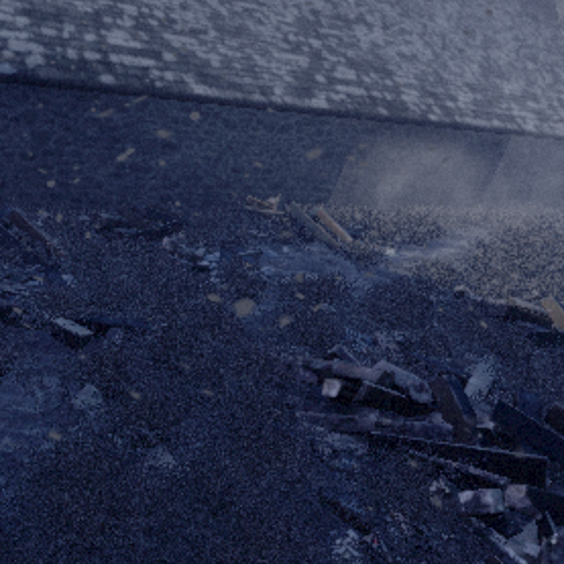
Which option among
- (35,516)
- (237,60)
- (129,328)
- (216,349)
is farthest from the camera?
(237,60)

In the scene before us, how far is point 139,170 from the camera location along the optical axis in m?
13.7

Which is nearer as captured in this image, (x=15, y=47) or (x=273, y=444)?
(x=273, y=444)

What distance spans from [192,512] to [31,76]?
384 inches

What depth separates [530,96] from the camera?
912 inches

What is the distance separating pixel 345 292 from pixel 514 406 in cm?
418

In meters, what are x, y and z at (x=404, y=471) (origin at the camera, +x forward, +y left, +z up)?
(5.26, -0.91, -1.43)

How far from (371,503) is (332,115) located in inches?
501

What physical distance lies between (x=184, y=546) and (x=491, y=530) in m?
2.45

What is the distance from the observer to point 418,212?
17194 mm

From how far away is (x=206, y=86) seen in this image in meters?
14.1

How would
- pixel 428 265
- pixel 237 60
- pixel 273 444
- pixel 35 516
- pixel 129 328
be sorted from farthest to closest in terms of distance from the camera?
pixel 237 60, pixel 428 265, pixel 129 328, pixel 273 444, pixel 35 516

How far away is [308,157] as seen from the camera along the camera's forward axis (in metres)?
16.5

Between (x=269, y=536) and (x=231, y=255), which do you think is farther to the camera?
(x=231, y=255)

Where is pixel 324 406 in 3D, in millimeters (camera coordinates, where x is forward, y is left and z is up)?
(6505, -379, -1178)

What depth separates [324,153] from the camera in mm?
16792

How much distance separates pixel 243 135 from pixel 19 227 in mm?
6430

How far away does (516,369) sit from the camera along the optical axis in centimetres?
835

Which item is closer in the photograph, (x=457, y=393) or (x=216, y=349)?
(x=457, y=393)

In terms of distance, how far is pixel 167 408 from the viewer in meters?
5.97

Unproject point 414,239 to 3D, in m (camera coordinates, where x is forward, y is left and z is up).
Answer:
(15.75, -3.04, 1.07)

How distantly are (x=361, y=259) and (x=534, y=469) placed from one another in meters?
7.77

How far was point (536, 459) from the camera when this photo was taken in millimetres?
5457
